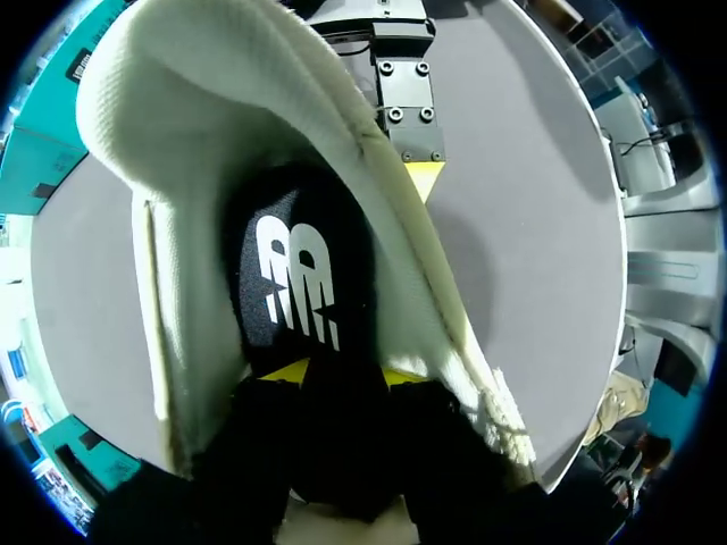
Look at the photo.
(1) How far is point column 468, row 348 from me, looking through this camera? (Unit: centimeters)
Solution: 6.8 cm
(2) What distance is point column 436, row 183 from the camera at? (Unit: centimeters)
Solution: 13.2 cm
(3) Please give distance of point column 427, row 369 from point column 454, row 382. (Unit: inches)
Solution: 0.5 in
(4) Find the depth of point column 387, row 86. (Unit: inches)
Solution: 2.7 in
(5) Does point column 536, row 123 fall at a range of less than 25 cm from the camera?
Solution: yes
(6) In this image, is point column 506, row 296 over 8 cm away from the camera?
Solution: yes
